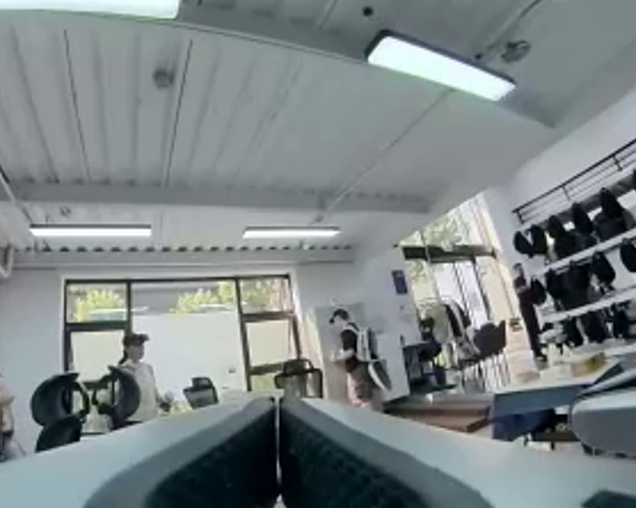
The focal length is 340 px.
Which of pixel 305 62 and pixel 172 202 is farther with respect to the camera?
pixel 172 202

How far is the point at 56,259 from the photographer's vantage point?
12.397ft

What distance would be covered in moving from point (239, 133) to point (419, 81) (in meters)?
1.46

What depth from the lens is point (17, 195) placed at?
7.815 ft

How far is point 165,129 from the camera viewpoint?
7.721 feet

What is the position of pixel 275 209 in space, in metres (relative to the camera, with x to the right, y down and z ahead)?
(-0.439, -0.466, 3.572)

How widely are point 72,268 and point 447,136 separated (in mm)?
4697

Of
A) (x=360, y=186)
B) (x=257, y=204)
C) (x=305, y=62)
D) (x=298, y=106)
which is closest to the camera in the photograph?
(x=305, y=62)

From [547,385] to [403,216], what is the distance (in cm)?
306.2

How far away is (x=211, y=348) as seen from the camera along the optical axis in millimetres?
4457

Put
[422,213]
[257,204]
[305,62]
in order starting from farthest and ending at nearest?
[422,213] > [257,204] > [305,62]

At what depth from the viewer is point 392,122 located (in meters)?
2.88

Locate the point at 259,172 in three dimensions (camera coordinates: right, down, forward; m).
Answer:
(-0.556, -0.785, 3.244)

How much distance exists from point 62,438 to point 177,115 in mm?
2147

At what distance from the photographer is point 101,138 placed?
225.5 centimetres

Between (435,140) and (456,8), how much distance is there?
59.98 inches

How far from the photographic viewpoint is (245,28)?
1.53 m

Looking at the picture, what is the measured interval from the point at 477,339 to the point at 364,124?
3.18 m

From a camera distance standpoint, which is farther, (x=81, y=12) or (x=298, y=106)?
(x=298, y=106)

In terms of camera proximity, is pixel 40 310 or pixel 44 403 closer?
pixel 44 403

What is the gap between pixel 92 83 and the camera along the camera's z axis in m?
1.76

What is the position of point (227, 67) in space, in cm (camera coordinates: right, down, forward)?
(-55.4, -118.6, 196.5)

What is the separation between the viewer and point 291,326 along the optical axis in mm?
5031
